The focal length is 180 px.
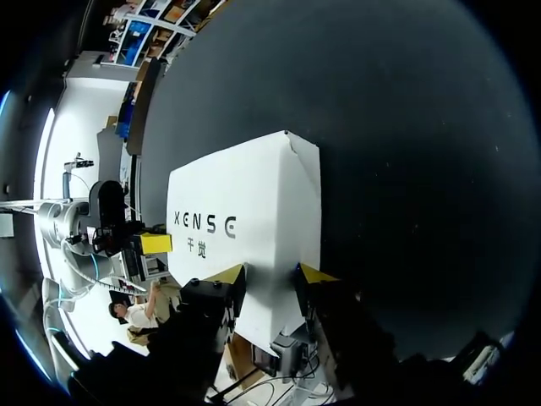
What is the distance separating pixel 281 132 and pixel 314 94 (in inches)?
2.50

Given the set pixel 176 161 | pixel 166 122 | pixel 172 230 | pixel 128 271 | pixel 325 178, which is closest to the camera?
pixel 325 178

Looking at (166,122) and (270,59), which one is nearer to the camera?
(270,59)

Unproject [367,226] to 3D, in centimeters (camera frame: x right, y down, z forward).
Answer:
(6.3, 1.5, 10.5)

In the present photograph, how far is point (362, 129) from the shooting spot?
105 mm

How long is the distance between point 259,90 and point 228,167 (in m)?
0.105

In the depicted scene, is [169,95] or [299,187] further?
[169,95]

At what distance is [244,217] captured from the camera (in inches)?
4.41

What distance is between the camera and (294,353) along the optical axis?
2.371ft

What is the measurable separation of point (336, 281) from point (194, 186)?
14.5cm

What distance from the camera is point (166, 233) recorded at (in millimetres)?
214

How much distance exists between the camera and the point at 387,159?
9.5 centimetres

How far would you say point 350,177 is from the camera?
112 millimetres

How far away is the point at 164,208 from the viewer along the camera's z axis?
13.72 inches

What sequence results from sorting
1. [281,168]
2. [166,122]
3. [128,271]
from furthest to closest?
1. [128,271]
2. [166,122]
3. [281,168]

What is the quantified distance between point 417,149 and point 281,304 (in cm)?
13.1

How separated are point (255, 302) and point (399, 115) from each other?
157 millimetres

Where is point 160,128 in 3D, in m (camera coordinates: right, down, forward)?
(-0.325, -0.216, 0.408)

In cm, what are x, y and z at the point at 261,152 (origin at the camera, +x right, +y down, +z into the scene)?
(-0.7, -3.1, 10.6)

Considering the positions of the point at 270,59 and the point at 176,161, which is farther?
the point at 176,161

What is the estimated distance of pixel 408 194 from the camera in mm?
87

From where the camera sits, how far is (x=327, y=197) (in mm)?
124

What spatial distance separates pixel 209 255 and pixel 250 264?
5.1cm
